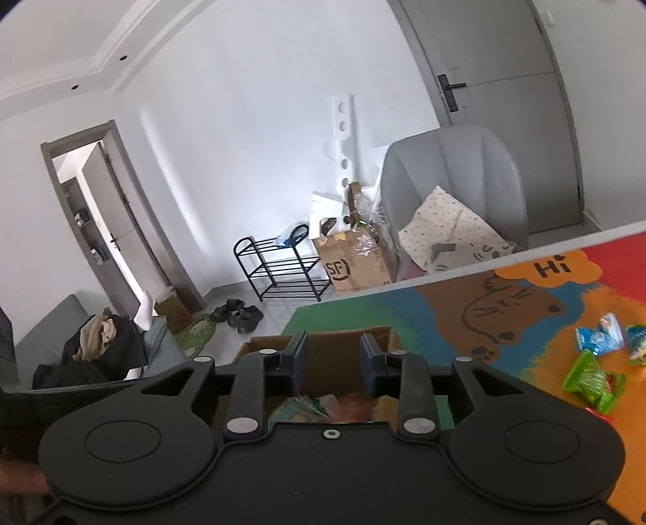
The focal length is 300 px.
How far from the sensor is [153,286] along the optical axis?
266.9 centimetres

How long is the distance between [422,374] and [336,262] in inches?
69.22

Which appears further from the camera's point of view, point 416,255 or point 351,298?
point 416,255

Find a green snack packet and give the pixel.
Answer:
(592, 380)

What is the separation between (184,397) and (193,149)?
2.448 meters

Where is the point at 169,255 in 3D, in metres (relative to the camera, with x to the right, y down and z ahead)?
(-1.450, -0.103, 2.429)

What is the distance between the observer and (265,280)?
248.0 cm

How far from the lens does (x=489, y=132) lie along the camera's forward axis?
0.802 meters

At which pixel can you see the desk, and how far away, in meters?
[464, 323], 0.342 meters

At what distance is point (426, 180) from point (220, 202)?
5.840ft

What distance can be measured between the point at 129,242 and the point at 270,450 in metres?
3.156

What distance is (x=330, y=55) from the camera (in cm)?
148.9

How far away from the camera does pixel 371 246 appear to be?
1.711m

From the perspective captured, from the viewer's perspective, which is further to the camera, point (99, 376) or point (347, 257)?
point (347, 257)

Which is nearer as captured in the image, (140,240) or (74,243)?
(74,243)

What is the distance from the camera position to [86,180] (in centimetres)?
227.7

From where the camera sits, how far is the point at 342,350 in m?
0.262

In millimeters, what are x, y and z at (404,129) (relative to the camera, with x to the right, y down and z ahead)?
(429, -809, 1613)

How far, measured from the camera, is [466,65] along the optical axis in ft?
4.264
